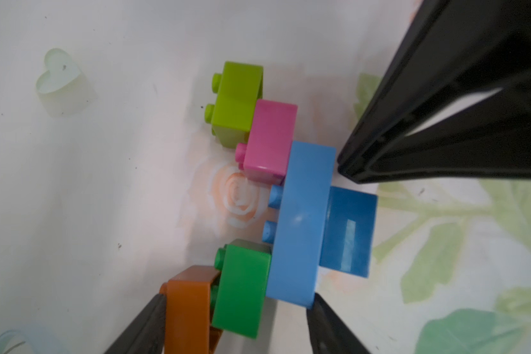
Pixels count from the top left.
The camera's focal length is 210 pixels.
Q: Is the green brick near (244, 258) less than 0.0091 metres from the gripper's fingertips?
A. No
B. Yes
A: A
